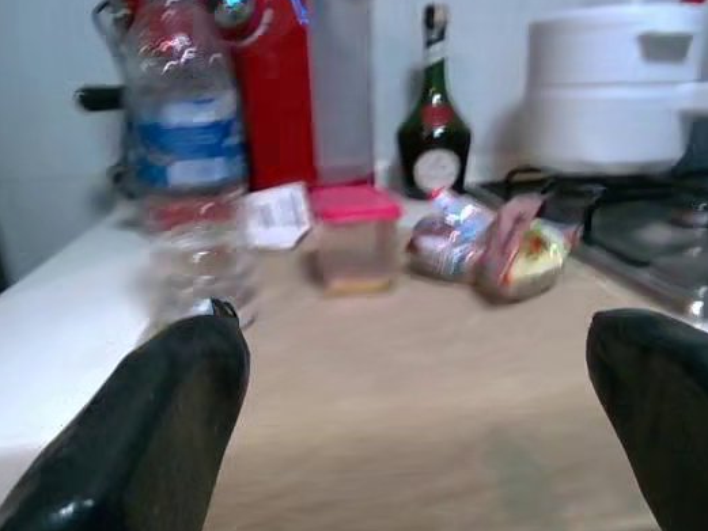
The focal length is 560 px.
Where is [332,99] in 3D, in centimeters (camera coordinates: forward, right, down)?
(56.6, -2.2, -16.8)

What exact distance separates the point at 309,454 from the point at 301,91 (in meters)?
0.395

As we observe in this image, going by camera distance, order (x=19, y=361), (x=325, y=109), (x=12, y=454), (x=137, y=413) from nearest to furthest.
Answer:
(x=137, y=413), (x=12, y=454), (x=19, y=361), (x=325, y=109)

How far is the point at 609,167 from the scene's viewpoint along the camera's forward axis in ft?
1.933

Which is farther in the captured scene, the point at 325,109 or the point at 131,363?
the point at 325,109

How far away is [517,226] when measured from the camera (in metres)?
0.362

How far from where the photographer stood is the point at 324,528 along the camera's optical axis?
0.270 metres

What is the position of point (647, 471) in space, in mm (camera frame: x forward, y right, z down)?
(82, 45, 32)

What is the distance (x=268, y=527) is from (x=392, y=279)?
0.198 metres

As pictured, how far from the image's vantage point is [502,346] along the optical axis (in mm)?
324

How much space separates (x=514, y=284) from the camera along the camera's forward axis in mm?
362

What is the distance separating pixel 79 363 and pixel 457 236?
0.262 meters

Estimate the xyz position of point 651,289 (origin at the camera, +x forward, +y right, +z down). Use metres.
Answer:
(0.374, 0.205, 0.017)

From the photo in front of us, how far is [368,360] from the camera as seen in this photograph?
0.315 metres

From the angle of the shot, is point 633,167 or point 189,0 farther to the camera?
point 633,167

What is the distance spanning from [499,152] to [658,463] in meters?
0.793

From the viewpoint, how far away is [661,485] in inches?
3.10

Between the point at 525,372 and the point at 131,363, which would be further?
the point at 525,372

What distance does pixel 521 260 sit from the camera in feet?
1.224

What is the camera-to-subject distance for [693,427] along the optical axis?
0.230ft

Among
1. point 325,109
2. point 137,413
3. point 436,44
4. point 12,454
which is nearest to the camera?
point 137,413

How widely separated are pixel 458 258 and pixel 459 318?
59 mm

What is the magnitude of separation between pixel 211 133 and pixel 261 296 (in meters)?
0.142
